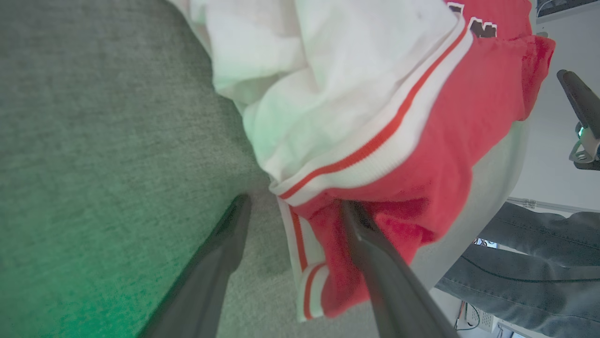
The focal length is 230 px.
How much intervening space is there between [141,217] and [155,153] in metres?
0.022

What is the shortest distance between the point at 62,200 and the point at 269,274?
0.082 metres

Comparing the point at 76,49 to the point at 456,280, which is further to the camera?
the point at 456,280

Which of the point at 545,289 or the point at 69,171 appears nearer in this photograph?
the point at 69,171

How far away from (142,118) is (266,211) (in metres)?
0.058

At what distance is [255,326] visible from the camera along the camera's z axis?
0.106m

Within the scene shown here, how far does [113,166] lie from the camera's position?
7.1 centimetres

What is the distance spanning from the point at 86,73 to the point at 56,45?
10 millimetres

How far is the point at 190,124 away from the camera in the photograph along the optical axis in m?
0.081

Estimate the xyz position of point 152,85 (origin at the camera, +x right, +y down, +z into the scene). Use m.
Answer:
(-0.049, -0.025, 0.075)

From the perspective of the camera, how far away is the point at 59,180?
0.065m

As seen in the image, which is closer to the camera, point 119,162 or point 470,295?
point 119,162

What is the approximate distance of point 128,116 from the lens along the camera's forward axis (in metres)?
0.072

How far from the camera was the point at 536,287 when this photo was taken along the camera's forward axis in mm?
528

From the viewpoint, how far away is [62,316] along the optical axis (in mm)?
68

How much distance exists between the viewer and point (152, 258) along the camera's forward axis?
79 mm

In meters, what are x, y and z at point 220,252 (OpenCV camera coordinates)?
(-0.025, 0.029, 0.072)

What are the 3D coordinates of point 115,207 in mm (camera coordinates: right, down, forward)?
(-60, 15, 73)

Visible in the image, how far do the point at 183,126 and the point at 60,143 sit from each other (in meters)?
0.035

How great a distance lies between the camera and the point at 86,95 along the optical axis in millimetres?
67

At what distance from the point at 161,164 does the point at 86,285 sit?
4.6cm
